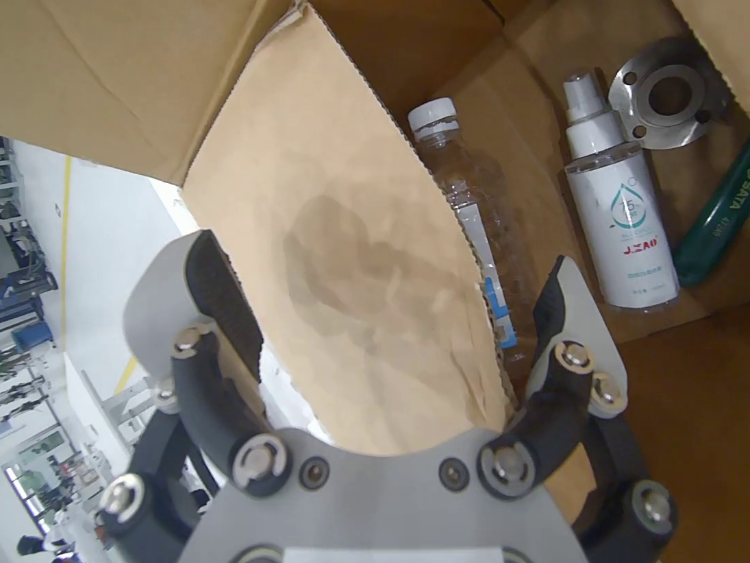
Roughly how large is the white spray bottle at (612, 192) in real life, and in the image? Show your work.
Actual size ≈ 13.7 cm
Edges: (578, 74), (647, 308)
Size in pixels = √((647 − 578)² + (308 − 74)²) = 244 px
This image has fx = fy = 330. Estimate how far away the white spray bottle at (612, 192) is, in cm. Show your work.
Depth = focal length × actual size ÷ size in pixels = 330 × 13.7 ÷ 244 = 18.5 cm
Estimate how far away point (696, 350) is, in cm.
17.5
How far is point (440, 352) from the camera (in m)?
0.107
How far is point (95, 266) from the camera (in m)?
2.714
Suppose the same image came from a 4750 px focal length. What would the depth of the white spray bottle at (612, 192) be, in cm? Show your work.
Depth = focal length × actual size ÷ size in pixels = 4750 × 13.7 ÷ 244 = 266.7 cm
